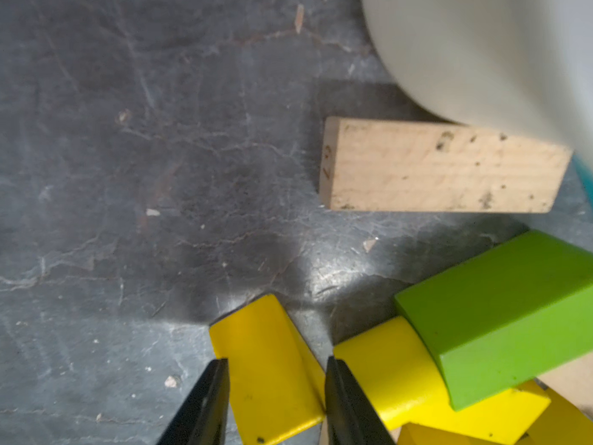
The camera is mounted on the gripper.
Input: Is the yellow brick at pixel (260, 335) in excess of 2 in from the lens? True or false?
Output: True
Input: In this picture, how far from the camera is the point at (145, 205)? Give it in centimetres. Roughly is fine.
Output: About 8 cm from the camera.
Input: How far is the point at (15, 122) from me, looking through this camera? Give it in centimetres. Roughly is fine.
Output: I'd say 7 cm.
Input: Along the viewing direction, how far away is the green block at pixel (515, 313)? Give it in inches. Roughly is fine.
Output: I'd estimate 4 in.
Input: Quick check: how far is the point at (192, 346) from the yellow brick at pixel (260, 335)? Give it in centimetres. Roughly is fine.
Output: It's about 3 cm.
